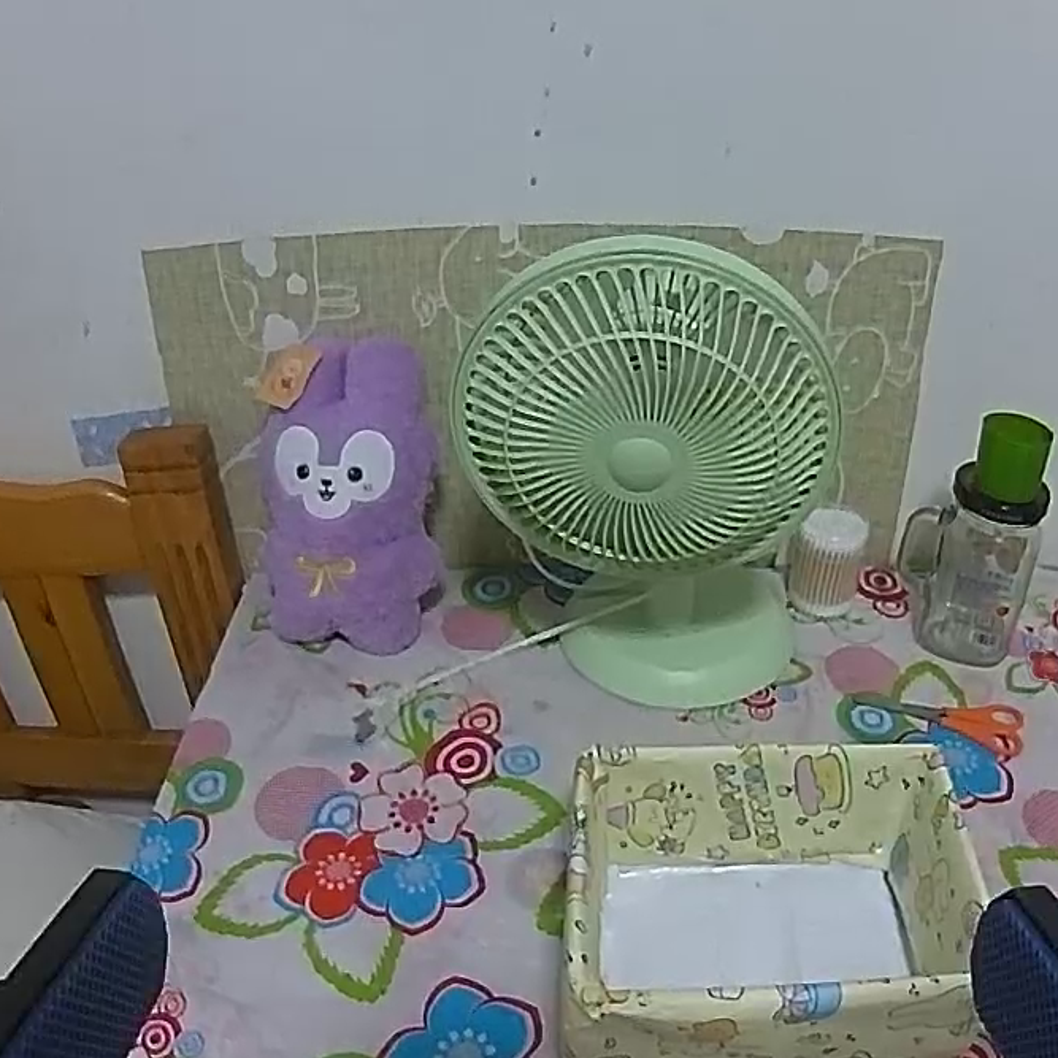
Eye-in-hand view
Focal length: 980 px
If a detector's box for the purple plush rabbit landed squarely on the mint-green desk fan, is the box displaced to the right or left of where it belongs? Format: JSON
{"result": "right"}
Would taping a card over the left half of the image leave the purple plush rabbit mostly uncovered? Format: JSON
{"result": "no"}
